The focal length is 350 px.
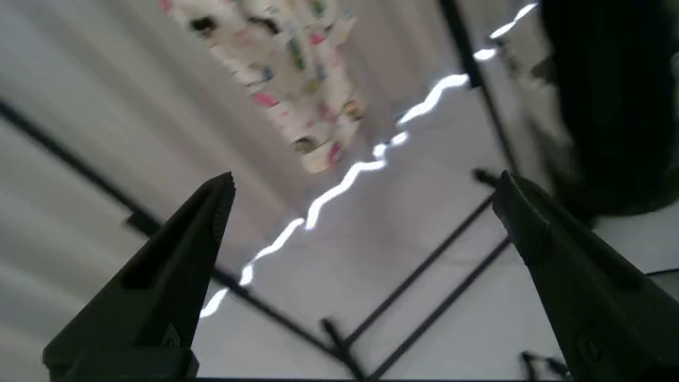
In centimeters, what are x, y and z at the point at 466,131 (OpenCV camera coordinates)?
(51.8, -24.2, 134.4)

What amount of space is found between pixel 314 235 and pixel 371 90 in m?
0.651

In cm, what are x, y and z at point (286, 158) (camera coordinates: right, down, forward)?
(-19.3, -14.1, 142.5)

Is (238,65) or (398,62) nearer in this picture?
(238,65)

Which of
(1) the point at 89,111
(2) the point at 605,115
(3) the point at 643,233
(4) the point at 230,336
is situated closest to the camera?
(2) the point at 605,115

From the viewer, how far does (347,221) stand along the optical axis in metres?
1.368

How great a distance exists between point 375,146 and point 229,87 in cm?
65.8

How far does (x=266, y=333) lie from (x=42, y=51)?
108.6 centimetres

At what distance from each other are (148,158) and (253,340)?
28.90 inches

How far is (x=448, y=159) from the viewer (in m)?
1.296

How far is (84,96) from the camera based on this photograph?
1009 mm

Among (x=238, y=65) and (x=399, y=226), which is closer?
(x=238, y=65)

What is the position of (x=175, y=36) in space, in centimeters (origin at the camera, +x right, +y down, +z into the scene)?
(-48.9, -48.4, 106.3)

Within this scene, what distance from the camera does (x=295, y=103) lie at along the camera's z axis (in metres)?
0.533

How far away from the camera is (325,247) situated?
1.347 metres

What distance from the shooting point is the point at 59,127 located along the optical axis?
100.5 centimetres

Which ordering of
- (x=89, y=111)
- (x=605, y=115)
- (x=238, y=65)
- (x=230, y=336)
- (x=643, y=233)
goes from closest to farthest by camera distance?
(x=238, y=65) → (x=605, y=115) → (x=643, y=233) → (x=89, y=111) → (x=230, y=336)

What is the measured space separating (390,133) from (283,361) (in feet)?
3.348

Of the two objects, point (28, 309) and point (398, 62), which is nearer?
point (28, 309)

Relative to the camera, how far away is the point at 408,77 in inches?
60.66

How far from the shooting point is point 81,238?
1.131 metres

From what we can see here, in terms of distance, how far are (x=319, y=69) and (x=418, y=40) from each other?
1053 mm

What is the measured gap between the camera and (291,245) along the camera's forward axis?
1.448 metres
